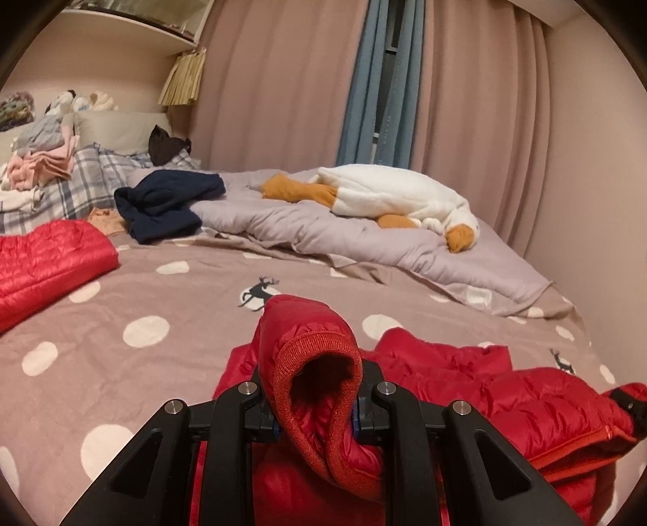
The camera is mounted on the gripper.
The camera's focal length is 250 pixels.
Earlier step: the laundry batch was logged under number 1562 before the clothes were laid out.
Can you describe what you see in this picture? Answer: Two black grippers are at a puffy red garment on a bed with a spotted cover, with other clothes, a white and orange plush toy and pillows further back, and curtains behind.
Q: distance between the spotted bed cover at (182, 332) and the plush goose at (396, 194)? Answer: About 63.9 centimetres.
Guess how far the spotted bed cover at (182, 332) is from the lens. Answer: About 28.2 centimetres.
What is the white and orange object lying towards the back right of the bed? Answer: It is a plush toy that looks like a goose.
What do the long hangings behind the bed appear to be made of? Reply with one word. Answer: Fabric
Find the distance between the plush goose at (396, 194) and the camera. Answer: About 67.4 centimetres.
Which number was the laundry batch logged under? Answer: The laundry batch was logged under number 1562.
